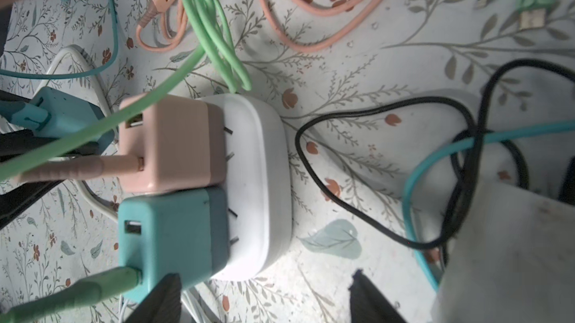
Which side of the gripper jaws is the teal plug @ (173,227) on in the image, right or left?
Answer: left
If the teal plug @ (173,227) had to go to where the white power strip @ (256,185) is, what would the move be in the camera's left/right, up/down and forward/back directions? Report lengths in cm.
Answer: right 3.4 cm, up 1.3 cm, forward 2.3 cm
